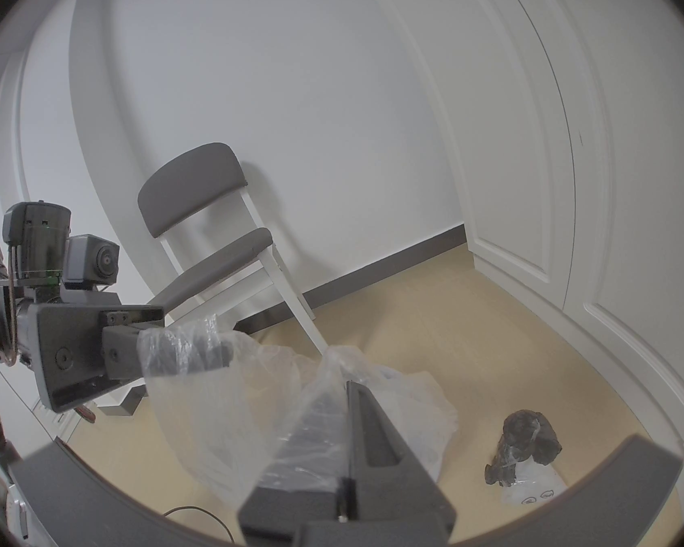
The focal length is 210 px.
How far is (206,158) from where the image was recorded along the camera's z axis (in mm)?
563

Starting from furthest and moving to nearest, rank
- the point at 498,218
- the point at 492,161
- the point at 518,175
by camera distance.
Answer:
1. the point at 498,218
2. the point at 492,161
3. the point at 518,175

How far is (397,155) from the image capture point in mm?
721

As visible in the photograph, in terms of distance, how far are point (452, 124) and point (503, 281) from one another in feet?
1.57

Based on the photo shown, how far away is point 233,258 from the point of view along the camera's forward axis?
0.35 m

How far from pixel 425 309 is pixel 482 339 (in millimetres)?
218

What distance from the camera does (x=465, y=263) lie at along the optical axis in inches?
30.06

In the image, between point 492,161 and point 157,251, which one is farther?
point 157,251

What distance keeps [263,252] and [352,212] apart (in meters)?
0.50

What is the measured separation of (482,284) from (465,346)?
26.8 cm

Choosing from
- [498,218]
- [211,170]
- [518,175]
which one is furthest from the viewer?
[211,170]

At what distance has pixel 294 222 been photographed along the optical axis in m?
0.80

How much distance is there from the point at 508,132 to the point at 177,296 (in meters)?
0.71

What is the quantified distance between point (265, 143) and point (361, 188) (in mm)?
398

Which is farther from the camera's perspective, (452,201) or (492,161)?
(452,201)

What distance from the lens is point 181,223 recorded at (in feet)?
2.42

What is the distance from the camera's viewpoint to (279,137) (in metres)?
0.66

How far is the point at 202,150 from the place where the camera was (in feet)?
1.82

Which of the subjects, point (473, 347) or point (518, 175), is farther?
point (473, 347)

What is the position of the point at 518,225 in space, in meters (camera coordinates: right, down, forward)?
(0.408, -0.111, 0.387)

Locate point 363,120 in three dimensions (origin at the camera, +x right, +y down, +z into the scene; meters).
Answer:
(0.080, -0.558, 0.658)

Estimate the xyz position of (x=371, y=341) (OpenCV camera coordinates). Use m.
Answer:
(0.095, 0.215, 0.645)

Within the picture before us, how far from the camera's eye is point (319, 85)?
591 millimetres
